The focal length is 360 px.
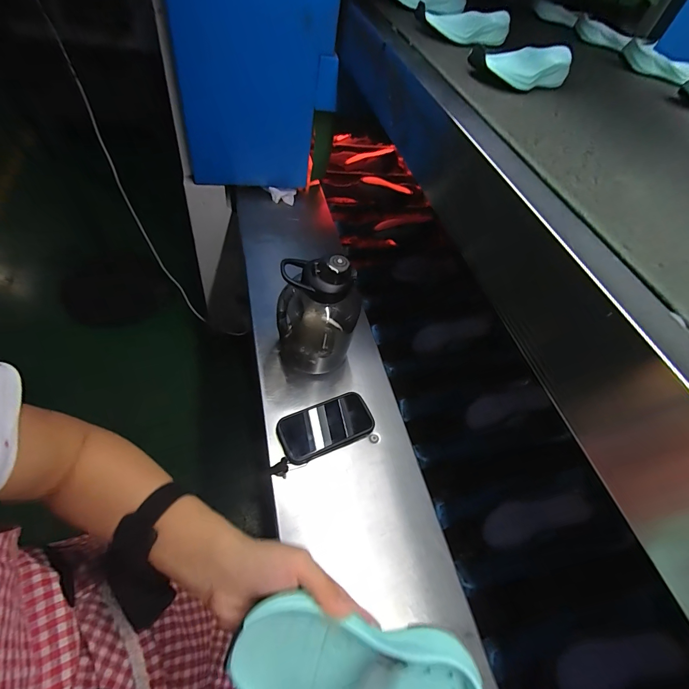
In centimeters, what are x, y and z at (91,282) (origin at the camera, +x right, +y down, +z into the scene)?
(-137.4, -33.6, 196.1)

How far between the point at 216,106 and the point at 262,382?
2.426 ft

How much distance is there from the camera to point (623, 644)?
50.5 cm

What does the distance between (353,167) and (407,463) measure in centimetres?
105.5

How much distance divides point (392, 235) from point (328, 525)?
2.680ft

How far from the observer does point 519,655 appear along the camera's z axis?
50.8cm

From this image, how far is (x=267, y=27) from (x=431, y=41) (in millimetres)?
386

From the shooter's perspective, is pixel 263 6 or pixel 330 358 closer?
pixel 330 358

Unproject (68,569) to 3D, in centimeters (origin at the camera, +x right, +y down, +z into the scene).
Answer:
(-27.9, 22.7, 36.4)

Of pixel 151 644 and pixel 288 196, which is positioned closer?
pixel 151 644

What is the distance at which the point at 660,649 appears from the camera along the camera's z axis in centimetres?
49.6

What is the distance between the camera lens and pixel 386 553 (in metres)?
0.511

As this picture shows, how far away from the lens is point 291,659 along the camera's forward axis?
10.44 inches

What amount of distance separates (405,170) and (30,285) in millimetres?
1932

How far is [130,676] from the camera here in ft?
1.036

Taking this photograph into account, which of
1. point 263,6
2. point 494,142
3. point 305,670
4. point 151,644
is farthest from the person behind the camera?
point 263,6

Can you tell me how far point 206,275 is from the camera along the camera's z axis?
4.093 ft

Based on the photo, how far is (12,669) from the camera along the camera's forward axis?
8.52 inches

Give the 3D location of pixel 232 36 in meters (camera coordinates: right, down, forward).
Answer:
(-0.234, -0.647, 0.759)

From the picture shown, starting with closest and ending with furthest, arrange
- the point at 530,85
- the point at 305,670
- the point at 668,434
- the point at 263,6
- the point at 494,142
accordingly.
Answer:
the point at 305,670 → the point at 494,142 → the point at 668,434 → the point at 530,85 → the point at 263,6

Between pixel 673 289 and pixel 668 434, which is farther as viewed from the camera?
pixel 668 434

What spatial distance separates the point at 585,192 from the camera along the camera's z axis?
365mm

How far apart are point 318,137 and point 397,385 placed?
2.238 feet
